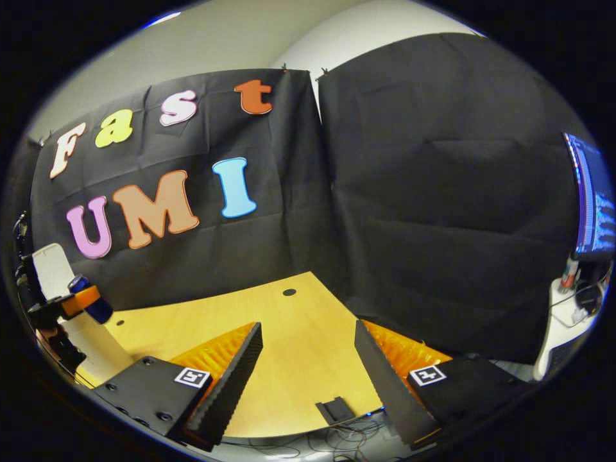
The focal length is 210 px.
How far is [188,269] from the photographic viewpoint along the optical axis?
0.847 meters

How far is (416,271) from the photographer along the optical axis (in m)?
0.791

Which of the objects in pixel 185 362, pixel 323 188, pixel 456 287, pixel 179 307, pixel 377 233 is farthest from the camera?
pixel 323 188

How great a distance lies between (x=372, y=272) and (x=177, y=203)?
1.032 m

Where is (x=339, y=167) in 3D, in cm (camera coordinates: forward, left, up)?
(107.6, -16.6, 38.4)

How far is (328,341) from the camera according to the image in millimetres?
476

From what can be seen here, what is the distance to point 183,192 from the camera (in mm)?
822

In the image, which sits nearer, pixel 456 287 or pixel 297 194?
pixel 456 287

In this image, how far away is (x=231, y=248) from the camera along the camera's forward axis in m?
0.942

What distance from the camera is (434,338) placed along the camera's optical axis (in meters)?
0.735

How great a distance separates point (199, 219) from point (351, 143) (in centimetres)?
82.1

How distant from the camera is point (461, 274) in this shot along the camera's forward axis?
60.2cm

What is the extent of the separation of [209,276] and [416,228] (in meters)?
0.931

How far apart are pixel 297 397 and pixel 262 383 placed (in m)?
0.093

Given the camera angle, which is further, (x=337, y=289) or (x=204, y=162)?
(x=337, y=289)

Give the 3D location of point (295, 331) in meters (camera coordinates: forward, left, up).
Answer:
(0.541, 0.034, -0.323)

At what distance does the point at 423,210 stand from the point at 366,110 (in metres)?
0.569

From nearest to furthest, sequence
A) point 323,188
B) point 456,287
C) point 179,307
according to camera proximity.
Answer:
point 456,287 < point 179,307 < point 323,188

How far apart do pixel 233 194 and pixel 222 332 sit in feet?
2.219

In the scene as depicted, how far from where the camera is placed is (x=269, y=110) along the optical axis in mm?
971

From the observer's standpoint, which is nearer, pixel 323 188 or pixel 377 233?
pixel 377 233

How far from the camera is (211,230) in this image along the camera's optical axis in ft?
2.934

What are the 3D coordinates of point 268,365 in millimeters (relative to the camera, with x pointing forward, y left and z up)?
(404, 94, -363)
